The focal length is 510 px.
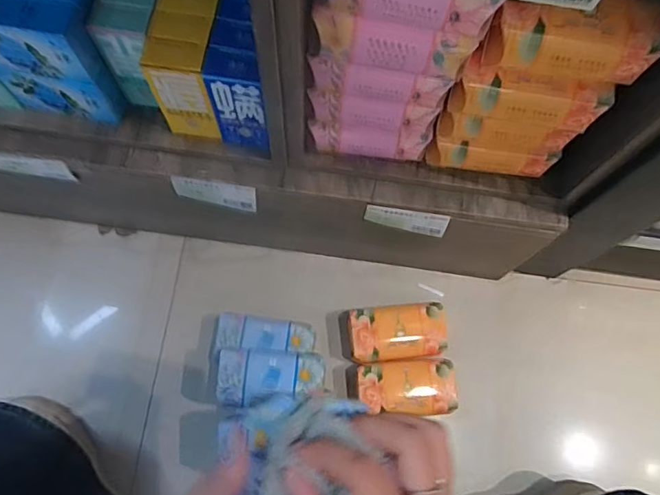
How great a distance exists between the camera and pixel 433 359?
642 mm

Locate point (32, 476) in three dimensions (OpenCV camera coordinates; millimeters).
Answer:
(-273, 209, 468)

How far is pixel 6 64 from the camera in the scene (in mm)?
471

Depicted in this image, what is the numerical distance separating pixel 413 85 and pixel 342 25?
8.2 centimetres

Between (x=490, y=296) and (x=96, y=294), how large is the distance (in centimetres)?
56.5

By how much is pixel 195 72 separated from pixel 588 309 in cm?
61.7

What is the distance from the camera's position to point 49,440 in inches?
20.37

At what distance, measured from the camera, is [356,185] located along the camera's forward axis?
0.543 meters

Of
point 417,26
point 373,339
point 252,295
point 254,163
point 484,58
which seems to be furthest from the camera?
point 252,295

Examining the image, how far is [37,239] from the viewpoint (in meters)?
0.734

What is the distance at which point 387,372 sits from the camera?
63.9 cm

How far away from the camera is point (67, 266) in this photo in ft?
2.385

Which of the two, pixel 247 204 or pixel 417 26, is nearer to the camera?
pixel 417 26

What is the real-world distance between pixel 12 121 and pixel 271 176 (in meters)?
0.286

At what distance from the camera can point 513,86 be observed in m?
0.404

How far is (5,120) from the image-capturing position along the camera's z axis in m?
0.552

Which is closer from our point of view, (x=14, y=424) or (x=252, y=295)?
(x=14, y=424)

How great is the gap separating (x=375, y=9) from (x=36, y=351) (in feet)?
2.109

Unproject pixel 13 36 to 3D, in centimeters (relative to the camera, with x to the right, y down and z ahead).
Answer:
(-26.3, -17.5, 42.9)

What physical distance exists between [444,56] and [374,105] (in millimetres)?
92

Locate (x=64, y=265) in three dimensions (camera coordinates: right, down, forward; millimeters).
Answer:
(-376, 26, 727)

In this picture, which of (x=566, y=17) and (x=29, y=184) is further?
(x=29, y=184)

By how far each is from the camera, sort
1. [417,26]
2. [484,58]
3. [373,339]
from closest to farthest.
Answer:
[417,26] < [484,58] < [373,339]
